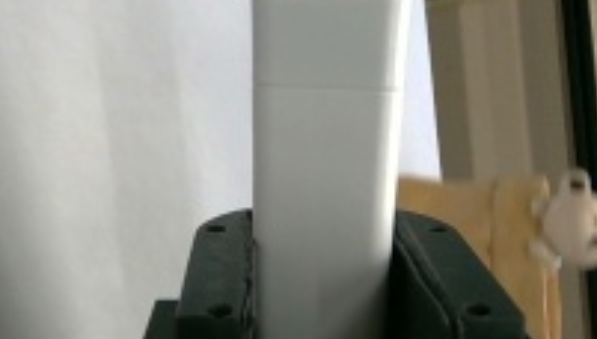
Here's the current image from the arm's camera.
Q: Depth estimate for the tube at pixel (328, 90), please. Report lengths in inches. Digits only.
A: 3
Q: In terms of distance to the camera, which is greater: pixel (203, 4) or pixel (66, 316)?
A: pixel (203, 4)
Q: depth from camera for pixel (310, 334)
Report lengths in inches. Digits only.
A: 3
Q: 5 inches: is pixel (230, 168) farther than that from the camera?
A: Yes
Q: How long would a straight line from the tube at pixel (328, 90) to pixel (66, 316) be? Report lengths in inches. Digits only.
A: 3
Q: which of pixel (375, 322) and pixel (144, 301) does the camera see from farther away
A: pixel (144, 301)
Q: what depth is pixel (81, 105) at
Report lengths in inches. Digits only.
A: 6
